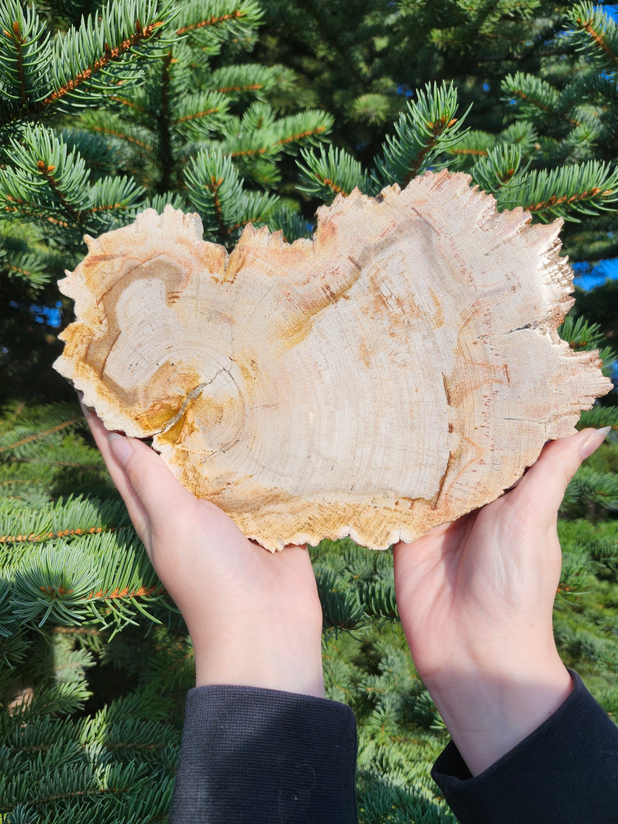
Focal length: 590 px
distance the pale beige stone located at (335, 358) to the spot at (544, 533) = 13 centimeters.
nearer of the spot at (482, 467) and the spot at (222, 13) = The spot at (482, 467).
dist the spot at (482, 467) to the spot at (194, 239) = 17 centimeters.
